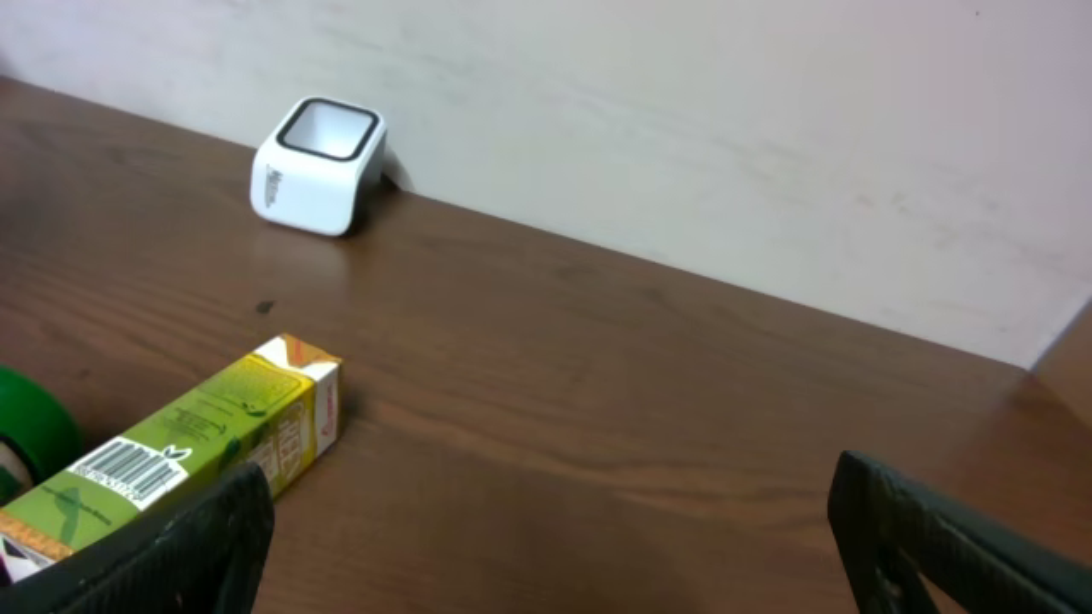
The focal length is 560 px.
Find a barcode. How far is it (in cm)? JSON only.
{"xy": [127, 468], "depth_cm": 19.3}
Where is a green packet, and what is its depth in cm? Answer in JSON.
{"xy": [256, 417], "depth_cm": 22.9}
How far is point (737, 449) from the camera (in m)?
0.382
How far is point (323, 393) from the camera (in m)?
0.264
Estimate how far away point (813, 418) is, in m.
0.441
